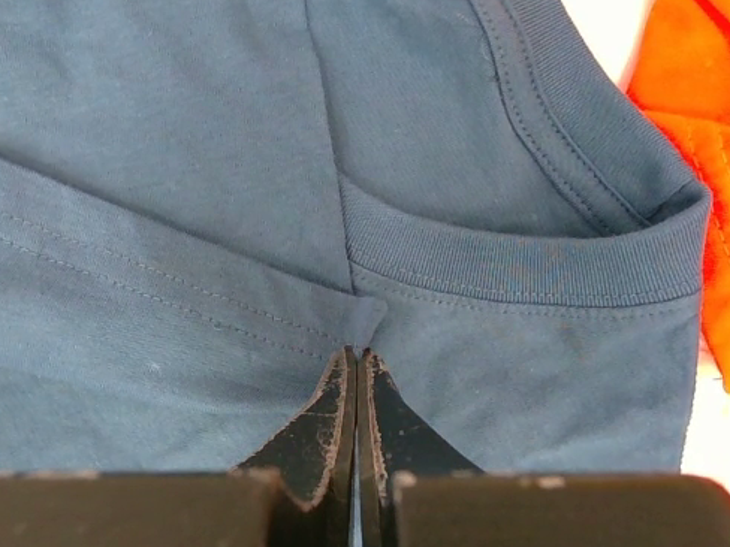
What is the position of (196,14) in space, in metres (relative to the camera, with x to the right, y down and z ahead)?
(-0.045, -0.069, 0.156)

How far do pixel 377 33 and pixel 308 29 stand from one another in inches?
0.72

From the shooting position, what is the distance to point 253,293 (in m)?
0.157

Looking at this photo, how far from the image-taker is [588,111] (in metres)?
0.157

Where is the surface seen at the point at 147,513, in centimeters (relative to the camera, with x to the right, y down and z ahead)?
(-1.2, 1.3, 3.2)

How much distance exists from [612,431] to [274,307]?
10.0 cm

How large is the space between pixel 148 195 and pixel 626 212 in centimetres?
13.0

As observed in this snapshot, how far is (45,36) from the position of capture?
0.515 feet

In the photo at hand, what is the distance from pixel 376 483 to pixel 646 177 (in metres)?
0.123

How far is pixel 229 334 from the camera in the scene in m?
0.157

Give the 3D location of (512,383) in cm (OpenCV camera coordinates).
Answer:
(4.1, 3.1, 16.3)

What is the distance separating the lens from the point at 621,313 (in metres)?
0.155

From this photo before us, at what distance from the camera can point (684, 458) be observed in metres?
0.165

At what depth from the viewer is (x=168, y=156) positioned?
159 mm

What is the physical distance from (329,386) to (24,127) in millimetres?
113

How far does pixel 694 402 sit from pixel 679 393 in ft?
0.035

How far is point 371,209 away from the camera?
0.524ft

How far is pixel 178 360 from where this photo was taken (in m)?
0.157
